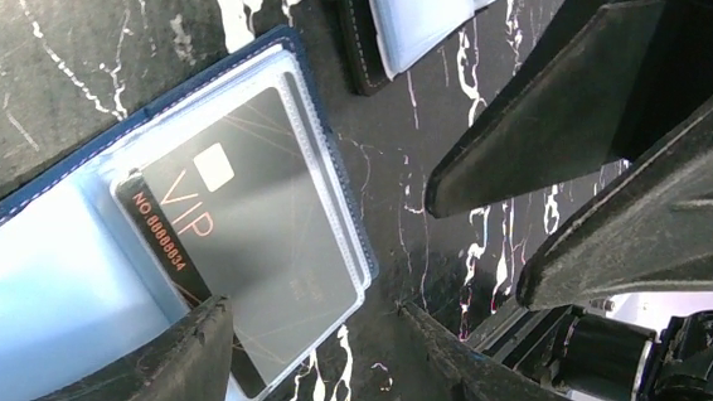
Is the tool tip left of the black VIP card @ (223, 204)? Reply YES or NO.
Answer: NO
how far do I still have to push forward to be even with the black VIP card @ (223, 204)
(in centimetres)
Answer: 2.6
